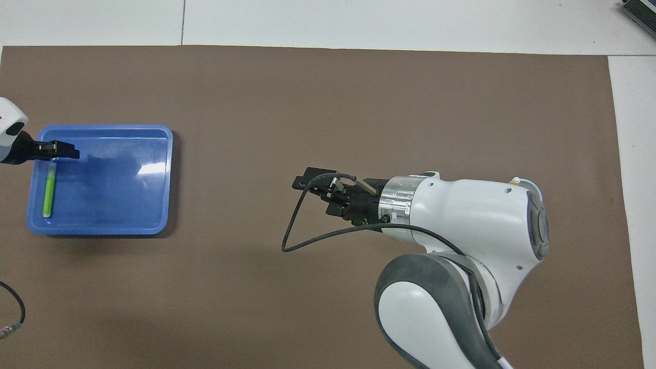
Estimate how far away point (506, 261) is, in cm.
36.7
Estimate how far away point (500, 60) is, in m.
0.931
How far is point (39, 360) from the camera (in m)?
0.813
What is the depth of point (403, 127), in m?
0.902
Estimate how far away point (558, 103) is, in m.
0.925
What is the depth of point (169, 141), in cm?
86.8
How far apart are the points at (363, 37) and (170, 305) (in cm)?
82.8
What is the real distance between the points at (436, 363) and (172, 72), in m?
0.913
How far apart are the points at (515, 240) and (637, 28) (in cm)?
100.9
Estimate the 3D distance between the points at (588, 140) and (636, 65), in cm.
26.1
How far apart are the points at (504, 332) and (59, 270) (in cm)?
107.6
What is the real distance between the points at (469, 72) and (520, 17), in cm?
22.1
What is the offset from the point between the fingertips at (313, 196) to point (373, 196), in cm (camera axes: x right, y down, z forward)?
8.7, -0.3, -12.7
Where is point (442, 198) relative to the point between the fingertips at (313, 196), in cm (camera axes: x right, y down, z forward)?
15.5, -0.4, -20.5
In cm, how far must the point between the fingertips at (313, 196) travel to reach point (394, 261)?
26.3
